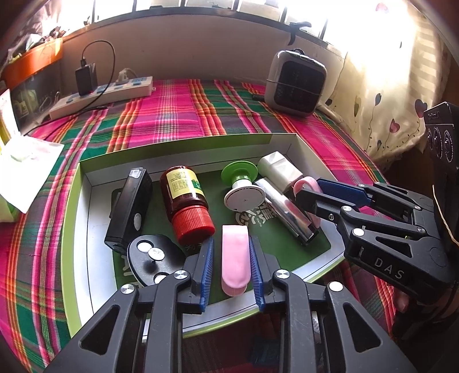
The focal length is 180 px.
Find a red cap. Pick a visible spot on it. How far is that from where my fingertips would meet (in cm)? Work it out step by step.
Where the fingertips would meet: pixel (228, 241), depth ≈ 13.1 cm
Red cap: pixel (193, 225), depth ≈ 10.9 cm
Forward = object depth - fingertip depth = 10.9 - 13.1 = -2.2 cm
Right of the fingertips ≈ -2.2 cm
Down from the fingertips ≈ -1.5 cm
Straight-line distance = √(forward² + right² + down²) = √((-2.2)² + (-2.2)² + (-1.5)²) = 3.5 cm
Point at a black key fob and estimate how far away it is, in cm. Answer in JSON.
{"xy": [151, 256], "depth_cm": 9.2}
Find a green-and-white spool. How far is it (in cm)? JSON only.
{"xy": [242, 186], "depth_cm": 13.1}
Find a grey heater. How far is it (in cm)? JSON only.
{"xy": [295, 83], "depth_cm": 27.4}
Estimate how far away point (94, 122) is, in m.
0.21
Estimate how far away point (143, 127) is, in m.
0.21
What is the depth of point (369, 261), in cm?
6.5
